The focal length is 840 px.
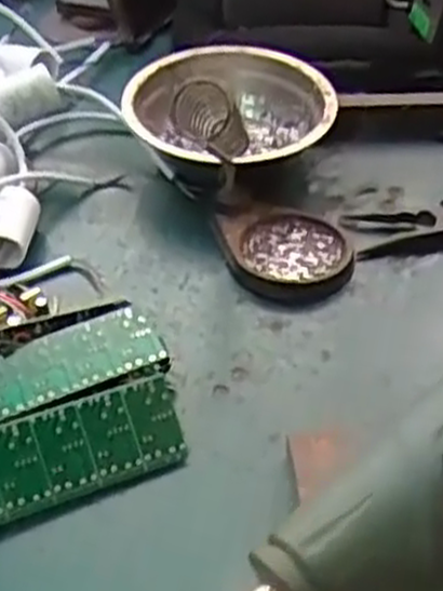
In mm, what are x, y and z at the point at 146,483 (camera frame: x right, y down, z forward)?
(-33, 82, 359)

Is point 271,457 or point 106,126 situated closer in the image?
point 271,457

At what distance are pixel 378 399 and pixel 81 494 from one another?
0.467 feet

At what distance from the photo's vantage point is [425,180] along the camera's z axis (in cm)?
51.2

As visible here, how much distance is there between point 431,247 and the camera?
1.513 ft

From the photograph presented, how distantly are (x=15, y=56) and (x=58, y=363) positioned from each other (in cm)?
29.1

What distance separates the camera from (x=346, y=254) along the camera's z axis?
454mm

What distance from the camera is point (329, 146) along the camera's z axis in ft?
1.76

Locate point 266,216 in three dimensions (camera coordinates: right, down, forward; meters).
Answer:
(0.025, -0.044, 0.480)

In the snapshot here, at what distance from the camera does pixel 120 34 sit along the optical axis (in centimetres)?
62.6

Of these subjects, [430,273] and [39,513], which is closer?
[39,513]

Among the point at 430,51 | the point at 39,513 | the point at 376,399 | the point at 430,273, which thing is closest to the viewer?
the point at 39,513

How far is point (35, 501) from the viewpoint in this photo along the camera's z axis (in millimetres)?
346

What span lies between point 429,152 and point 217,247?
156mm

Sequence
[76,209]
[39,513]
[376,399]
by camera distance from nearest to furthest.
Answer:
1. [39,513]
2. [376,399]
3. [76,209]

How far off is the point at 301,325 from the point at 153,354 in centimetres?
9.1

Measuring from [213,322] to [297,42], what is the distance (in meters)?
0.26

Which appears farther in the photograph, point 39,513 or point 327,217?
point 327,217

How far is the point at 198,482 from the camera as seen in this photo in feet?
1.19

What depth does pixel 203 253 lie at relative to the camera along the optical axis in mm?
470

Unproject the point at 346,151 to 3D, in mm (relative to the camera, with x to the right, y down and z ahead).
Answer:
(78, -89, 531)

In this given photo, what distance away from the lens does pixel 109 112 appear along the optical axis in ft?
1.81
